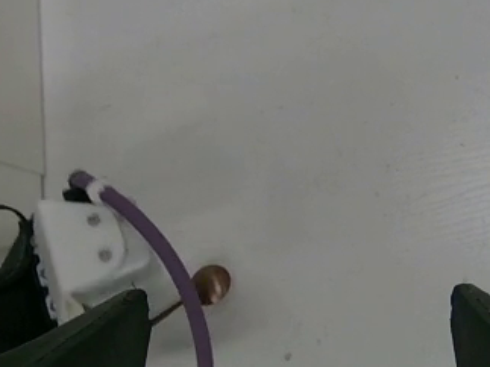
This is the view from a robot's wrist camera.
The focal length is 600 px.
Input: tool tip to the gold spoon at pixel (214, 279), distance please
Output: 28.1 centimetres
